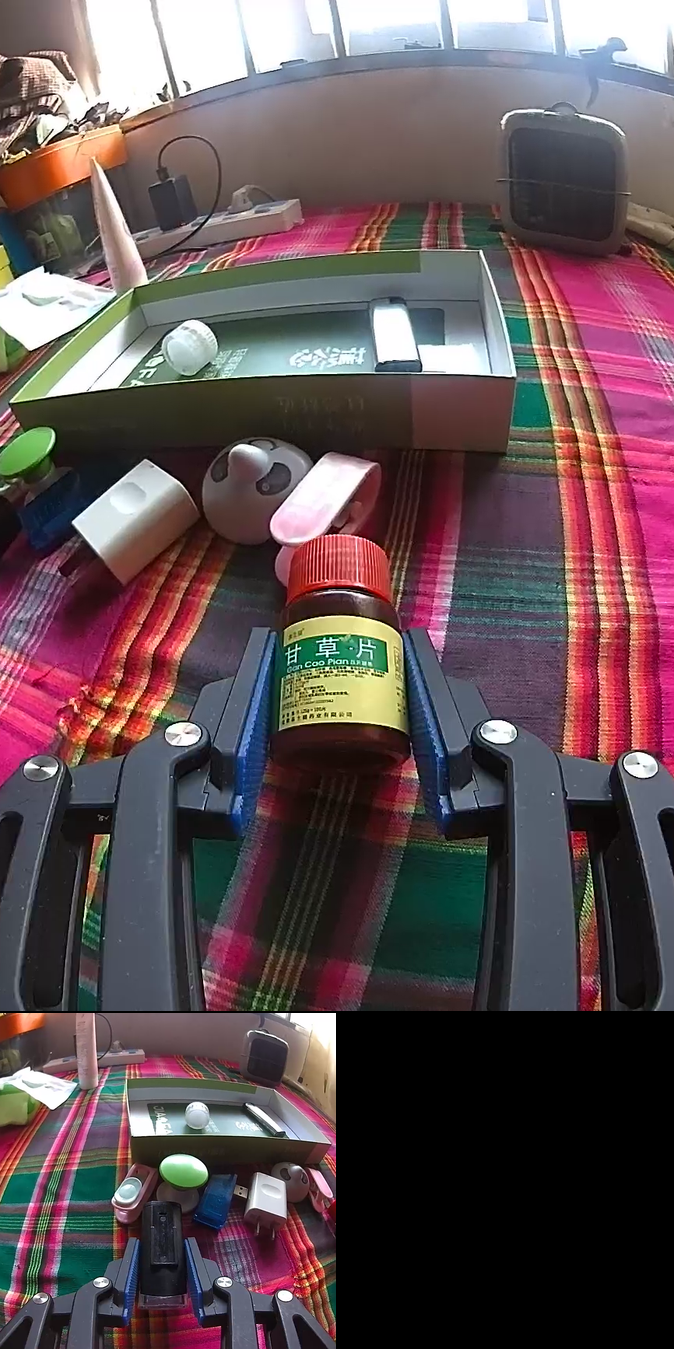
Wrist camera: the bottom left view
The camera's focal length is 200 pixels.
**Where along the depth axis is the pink clip located at 318,1188, counting from the camera? Use centimeters.**
15.3 cm

**Report the depth value at the power strip located at 108,1060. Use centimeters.**
40.4 cm

**What's the spatial distance between the blue USB stick located at 216,1199 and the power strip located at 108,1060? Use centimeters.**
43.7 cm

